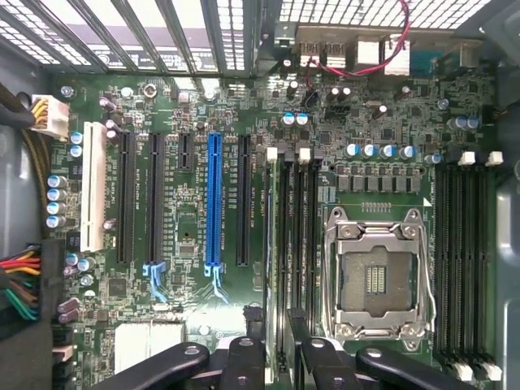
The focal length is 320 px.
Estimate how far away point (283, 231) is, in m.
0.228
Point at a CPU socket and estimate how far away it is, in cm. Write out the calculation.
Pixel: (376, 286)
Edge pixels: (377, 339), (380, 221)
Apparent size = √((380 - 377)² + (339 - 221)²) = 118 px
True size ≈ 8.4 cm
Distance = focal length × true size / apparent size = 320 × 8.4 / 118 = 22.8 cm
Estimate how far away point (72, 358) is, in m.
0.222
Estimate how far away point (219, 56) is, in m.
0.199
